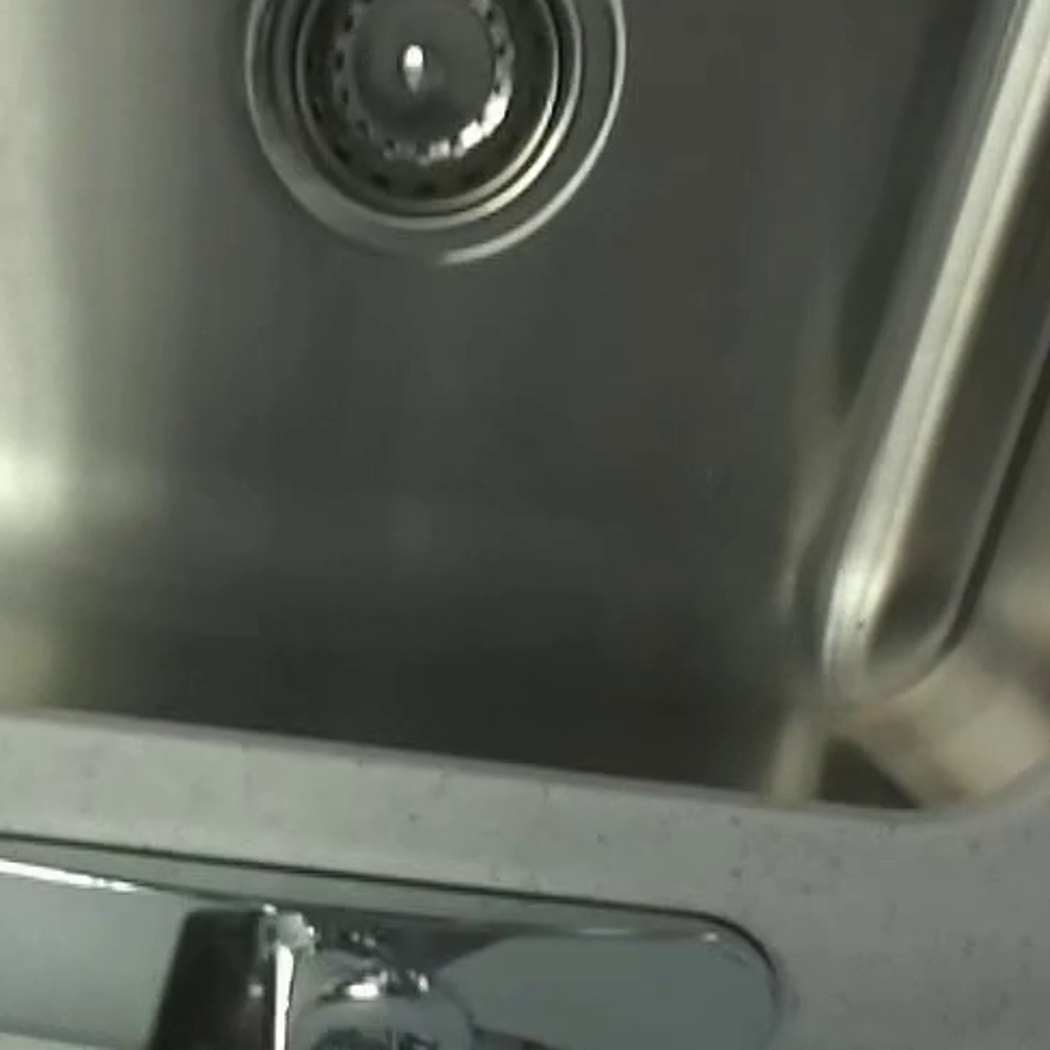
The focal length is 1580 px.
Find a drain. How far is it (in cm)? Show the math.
Location: (434, 85)
Endpoints: (255, 120), (609, 120)
Span in the image = 609 - 255 = 354 px
Actual span: about 11.0 cm
Depth = focal length * actual span / span in the image = 1580 * 11.0 / 354 = 49.1 cm
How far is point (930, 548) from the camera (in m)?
0.524
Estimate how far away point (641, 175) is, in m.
0.497
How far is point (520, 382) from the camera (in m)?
0.525
